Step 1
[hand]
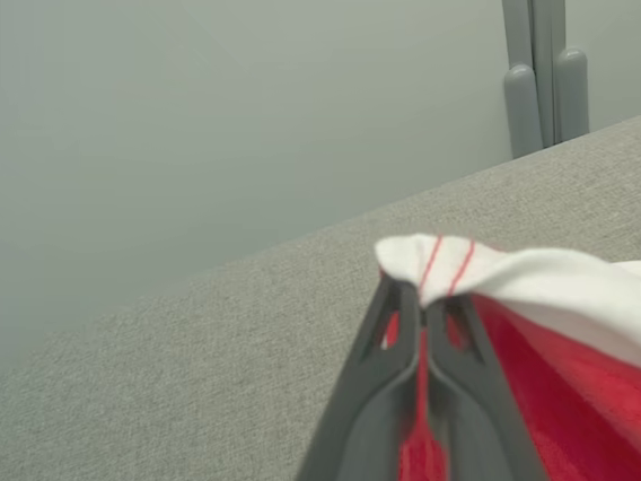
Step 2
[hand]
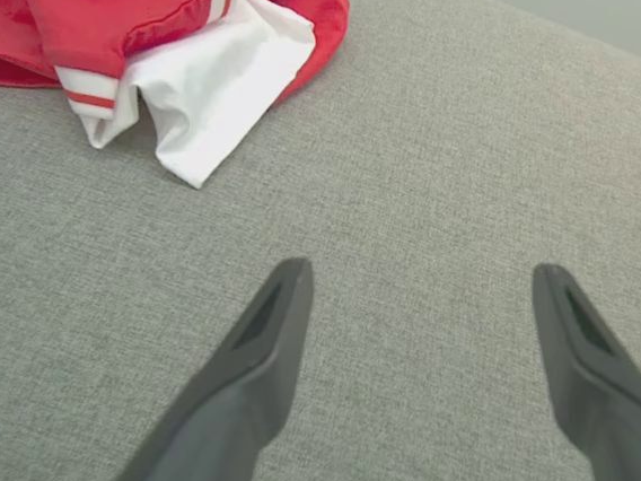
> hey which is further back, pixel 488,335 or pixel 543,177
Pixel 543,177
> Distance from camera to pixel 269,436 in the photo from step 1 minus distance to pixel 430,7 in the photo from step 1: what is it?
-351 mm
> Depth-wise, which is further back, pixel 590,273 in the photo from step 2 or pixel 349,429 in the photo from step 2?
Pixel 590,273 in the photo from step 2
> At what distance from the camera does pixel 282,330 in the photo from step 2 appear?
88 mm
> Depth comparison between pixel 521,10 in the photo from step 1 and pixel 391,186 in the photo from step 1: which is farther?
Pixel 391,186 in the photo from step 1
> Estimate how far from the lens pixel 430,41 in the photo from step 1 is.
613 mm
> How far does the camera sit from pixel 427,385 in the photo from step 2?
201 mm
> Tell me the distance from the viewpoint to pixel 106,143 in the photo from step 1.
643 mm
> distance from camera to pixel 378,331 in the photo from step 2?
211 mm
